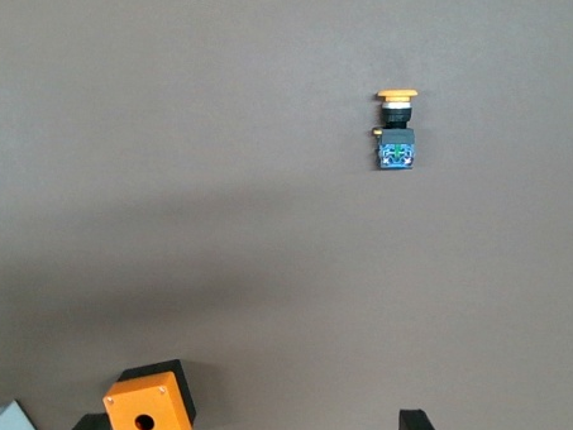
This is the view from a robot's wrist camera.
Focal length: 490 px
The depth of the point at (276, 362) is 22.3 inches.
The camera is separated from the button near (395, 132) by 19.4 inches.
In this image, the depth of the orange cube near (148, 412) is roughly 20.2 inches.
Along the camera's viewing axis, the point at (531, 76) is 19.9 inches out.
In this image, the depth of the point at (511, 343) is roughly 21.8 inches.
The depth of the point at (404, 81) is 20.1 inches.
